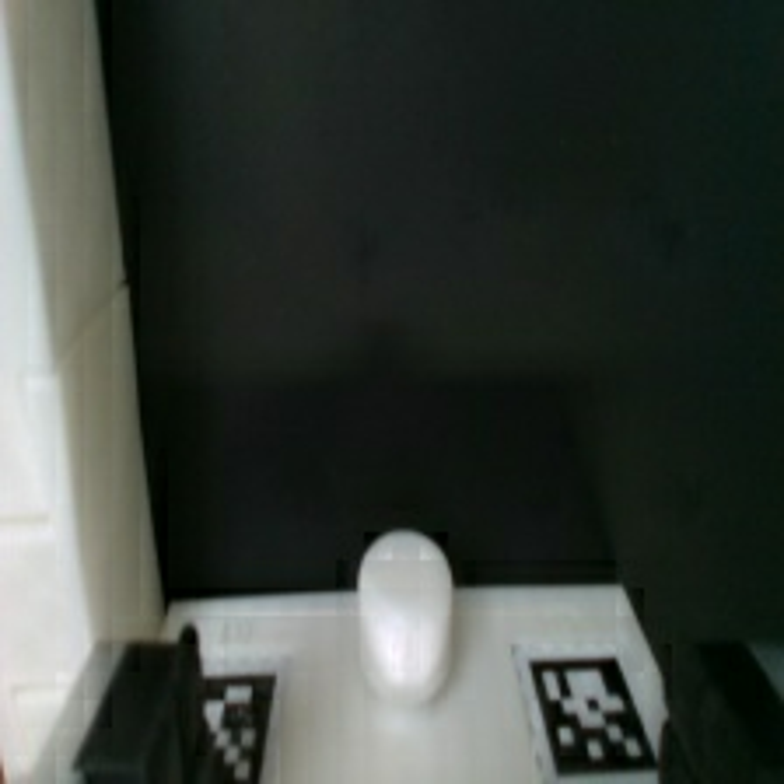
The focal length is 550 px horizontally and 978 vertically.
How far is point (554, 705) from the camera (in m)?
0.117
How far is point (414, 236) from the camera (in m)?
0.121
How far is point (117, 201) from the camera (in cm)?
11.7
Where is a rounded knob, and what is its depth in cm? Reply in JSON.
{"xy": [407, 614], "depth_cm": 10.7}
